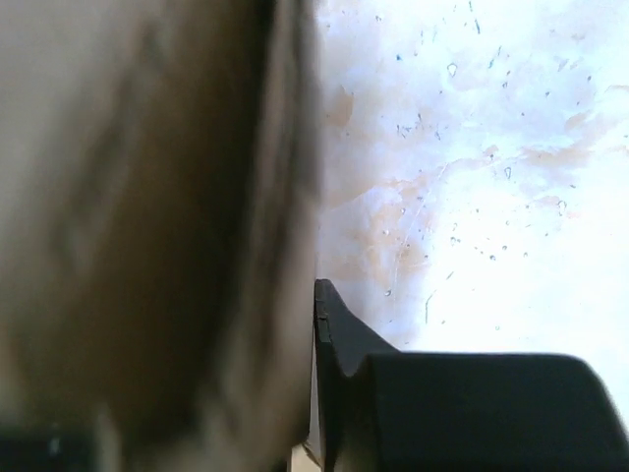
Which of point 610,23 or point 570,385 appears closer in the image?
point 570,385

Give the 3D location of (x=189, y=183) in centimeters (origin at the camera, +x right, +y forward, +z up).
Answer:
(-7.1, 21.9, 3.2)

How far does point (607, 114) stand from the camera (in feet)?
0.572

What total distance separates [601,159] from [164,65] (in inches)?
9.12

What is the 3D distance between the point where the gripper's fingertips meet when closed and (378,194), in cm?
7.6

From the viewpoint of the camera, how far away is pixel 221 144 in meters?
0.219

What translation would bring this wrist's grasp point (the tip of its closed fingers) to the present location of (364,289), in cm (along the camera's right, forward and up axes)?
(3.0, 5.7, -0.7)

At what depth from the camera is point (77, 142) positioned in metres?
0.228

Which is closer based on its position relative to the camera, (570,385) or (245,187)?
(570,385)

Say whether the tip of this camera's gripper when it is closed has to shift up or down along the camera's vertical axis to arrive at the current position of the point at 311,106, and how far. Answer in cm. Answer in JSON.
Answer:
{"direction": "up", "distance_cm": 9.0}

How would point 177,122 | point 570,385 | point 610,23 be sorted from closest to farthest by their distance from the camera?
point 570,385
point 610,23
point 177,122

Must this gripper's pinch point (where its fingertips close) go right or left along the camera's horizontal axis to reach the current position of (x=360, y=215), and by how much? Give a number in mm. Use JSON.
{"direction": "right", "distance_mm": 28}

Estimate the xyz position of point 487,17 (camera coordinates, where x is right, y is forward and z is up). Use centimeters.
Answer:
(8.2, 17.9, 10.4)

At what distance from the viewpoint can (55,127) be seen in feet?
0.753

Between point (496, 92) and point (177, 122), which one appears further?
point (177, 122)

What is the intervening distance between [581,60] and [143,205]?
23.3cm

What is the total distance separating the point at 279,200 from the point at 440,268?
9.4cm

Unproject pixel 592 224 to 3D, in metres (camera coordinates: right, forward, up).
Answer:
(0.132, 0.181, 0.007)

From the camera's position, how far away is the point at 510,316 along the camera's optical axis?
193mm

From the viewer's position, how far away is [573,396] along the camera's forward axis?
3.1 centimetres

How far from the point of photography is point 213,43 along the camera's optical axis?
212 mm

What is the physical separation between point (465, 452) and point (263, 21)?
22.4 cm

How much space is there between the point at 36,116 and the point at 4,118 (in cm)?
2.1

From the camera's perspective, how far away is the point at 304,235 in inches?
8.29

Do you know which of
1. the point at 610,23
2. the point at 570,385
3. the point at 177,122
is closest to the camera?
the point at 570,385

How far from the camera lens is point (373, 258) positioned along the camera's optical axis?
0.203m

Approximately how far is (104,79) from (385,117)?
0.166 m
